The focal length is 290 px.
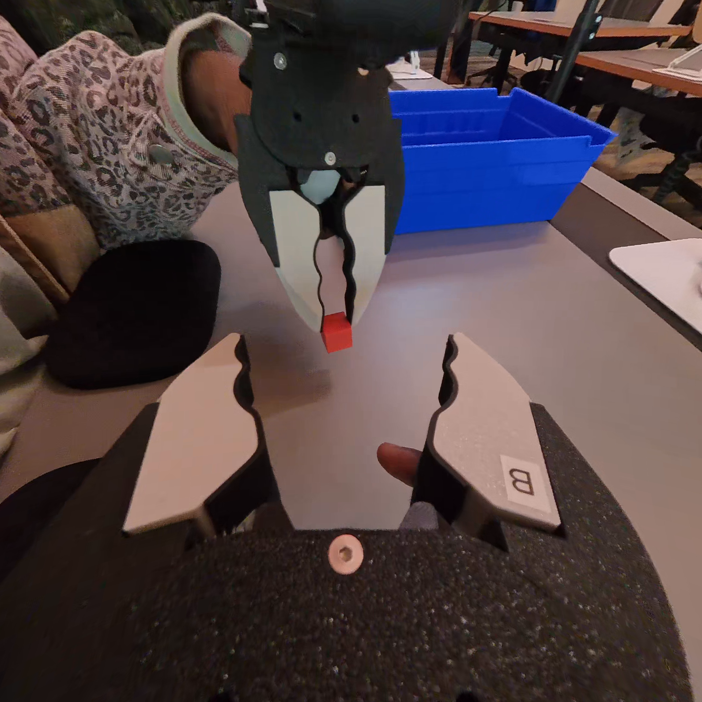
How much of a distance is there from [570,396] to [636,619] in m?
0.233

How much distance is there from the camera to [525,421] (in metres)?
0.082

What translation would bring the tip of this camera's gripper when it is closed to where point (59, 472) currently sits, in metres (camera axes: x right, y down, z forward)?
(-0.178, 0.084, 0.037)

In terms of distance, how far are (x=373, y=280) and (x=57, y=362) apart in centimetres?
25.2

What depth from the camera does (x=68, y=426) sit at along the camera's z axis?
0.710ft

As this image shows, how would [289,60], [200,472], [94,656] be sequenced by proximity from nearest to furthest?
[94,656] < [200,472] < [289,60]

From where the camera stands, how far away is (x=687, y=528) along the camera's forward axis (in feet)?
0.597

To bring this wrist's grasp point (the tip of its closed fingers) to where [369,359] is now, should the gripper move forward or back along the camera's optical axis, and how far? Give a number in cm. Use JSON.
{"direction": "forward", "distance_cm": 11.5}

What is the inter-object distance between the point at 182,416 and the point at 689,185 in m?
2.807

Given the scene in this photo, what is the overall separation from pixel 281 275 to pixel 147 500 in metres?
0.143

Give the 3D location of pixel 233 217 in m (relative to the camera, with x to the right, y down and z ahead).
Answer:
(-0.160, -0.183, 0.403)

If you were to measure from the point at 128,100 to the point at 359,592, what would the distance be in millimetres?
330

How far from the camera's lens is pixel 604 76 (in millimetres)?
1543

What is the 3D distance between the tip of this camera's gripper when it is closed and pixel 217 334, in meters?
0.179

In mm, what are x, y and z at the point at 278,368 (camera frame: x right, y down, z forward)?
(-62, 15, 252)

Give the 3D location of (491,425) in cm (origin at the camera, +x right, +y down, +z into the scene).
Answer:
(3.8, 2.0, 8.0)

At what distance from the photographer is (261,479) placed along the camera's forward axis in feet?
0.239

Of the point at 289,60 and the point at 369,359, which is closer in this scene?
the point at 289,60

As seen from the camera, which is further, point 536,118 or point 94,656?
point 536,118

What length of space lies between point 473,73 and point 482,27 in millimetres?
1573

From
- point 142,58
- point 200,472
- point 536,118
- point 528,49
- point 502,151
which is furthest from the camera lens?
point 528,49

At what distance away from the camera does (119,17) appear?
1.952 feet

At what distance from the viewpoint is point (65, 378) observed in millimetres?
227

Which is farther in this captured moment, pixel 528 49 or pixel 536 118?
pixel 528 49

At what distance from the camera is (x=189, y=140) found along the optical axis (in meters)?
0.200

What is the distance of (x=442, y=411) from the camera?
87 mm

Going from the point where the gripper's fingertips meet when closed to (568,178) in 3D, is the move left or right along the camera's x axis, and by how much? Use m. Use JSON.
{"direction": "right", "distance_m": 0.265}
